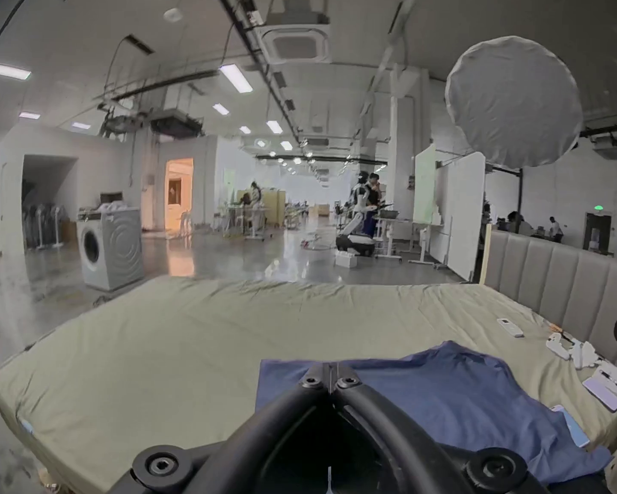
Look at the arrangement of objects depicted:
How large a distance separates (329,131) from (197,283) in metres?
7.913

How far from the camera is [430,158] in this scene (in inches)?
152.86

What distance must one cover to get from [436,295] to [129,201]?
8.152 m

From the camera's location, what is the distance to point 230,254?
4.298m

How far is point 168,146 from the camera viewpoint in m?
6.652

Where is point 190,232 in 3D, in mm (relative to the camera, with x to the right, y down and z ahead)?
(-3371, -444, 6486)

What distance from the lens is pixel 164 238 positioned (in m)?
5.525

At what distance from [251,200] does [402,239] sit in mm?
4157

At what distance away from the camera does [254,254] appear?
435.9 cm

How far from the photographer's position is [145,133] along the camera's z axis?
5955mm

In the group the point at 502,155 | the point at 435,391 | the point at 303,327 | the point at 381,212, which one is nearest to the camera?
the point at 435,391

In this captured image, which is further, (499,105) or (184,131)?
(184,131)

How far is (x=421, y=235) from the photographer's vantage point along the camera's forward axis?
4378 mm

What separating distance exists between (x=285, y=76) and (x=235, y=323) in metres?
8.064

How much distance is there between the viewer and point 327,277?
3.044 m

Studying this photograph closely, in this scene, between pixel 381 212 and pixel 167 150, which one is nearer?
pixel 381 212

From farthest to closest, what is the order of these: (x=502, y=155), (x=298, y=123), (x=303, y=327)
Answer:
(x=298, y=123) → (x=502, y=155) → (x=303, y=327)

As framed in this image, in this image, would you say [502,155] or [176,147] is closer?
[502,155]

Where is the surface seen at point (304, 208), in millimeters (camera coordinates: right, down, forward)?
(-133, -1200, 7492)

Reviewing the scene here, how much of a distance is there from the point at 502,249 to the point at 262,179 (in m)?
7.369

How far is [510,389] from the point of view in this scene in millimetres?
387

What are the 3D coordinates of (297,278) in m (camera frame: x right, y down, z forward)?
(-0.140, 0.390, 3.059)

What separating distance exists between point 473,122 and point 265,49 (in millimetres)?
3218
